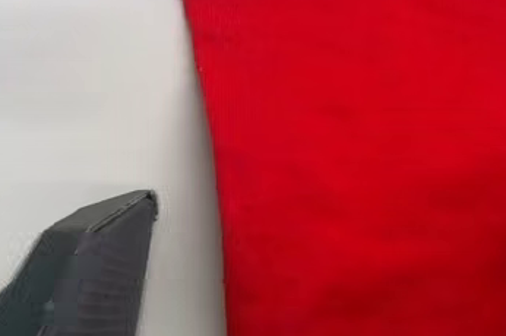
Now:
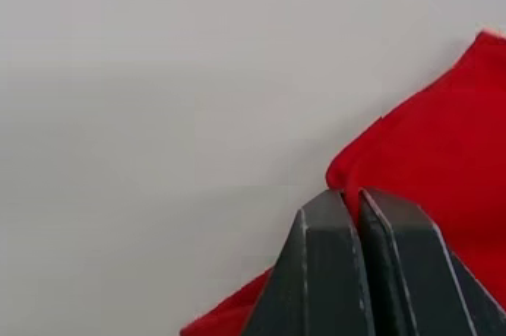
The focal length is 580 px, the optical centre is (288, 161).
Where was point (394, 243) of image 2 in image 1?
on the gripper
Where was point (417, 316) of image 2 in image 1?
on the gripper
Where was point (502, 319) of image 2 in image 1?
on the gripper
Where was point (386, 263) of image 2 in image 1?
on the gripper
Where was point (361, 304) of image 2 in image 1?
on the gripper
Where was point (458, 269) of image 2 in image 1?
on the gripper
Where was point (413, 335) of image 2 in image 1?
on the gripper
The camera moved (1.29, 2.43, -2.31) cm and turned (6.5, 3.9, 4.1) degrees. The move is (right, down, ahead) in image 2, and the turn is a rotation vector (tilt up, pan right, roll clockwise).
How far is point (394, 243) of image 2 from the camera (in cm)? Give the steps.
Same point in image 1: it moves with the camera, so can't triangulate
Depth by eye ≈ 7.0 cm
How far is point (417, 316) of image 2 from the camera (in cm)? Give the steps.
Same point in image 1: it moves with the camera, so can't triangulate
Depth by eye ≈ 6.2 cm
